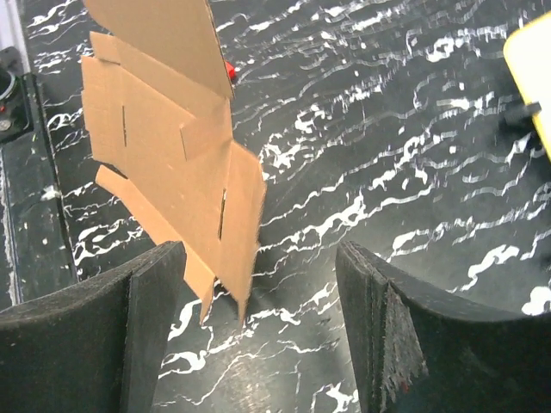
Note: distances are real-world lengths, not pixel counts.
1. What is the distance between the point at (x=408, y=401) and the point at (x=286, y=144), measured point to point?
13.8 in.
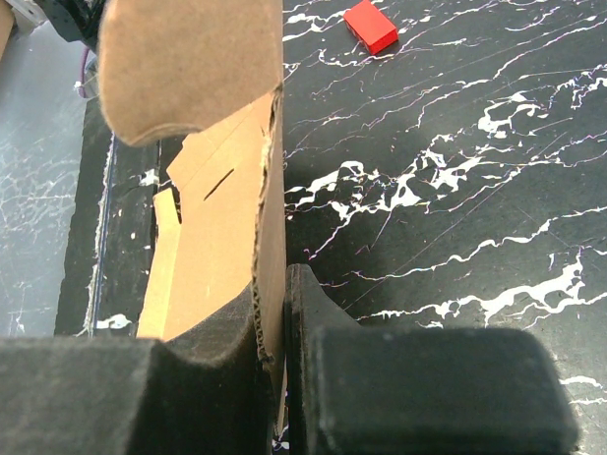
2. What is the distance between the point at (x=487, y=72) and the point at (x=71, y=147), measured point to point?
19.8 in.
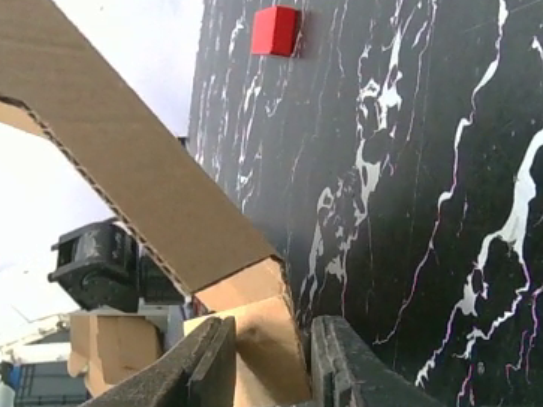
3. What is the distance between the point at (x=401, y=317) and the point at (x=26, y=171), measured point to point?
31.1 in.
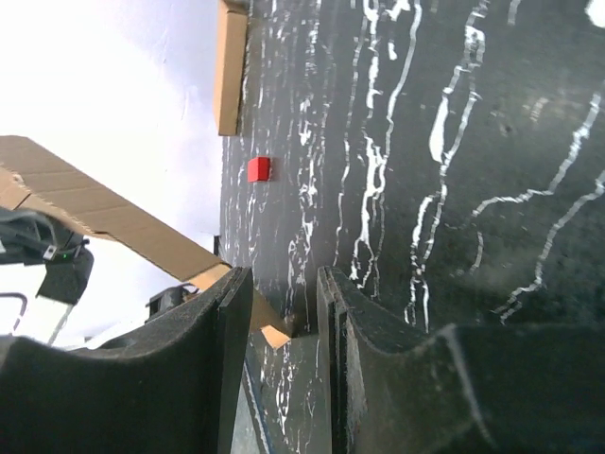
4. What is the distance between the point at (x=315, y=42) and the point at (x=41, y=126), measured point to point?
29.1 in.
